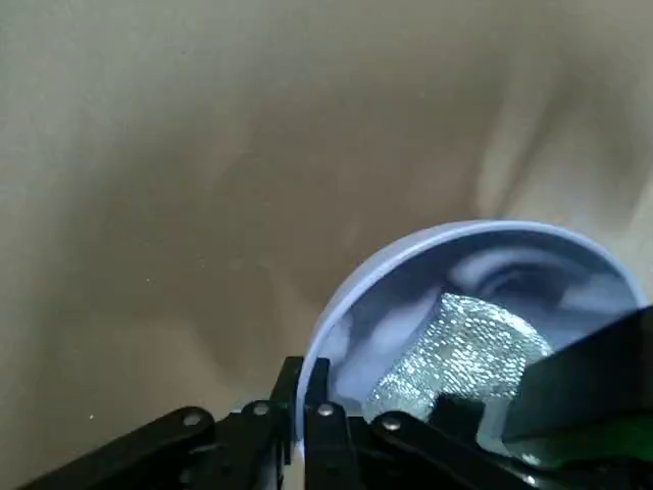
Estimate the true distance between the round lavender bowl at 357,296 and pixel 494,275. 6.9 cm
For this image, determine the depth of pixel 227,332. 18.6 cm
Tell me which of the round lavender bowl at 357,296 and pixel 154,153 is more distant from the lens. pixel 154,153
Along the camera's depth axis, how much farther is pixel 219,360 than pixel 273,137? 2.6 cm
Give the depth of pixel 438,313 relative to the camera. 16.7 cm
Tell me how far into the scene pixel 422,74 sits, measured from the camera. 16.4 cm
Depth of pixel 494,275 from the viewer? 15.7 cm
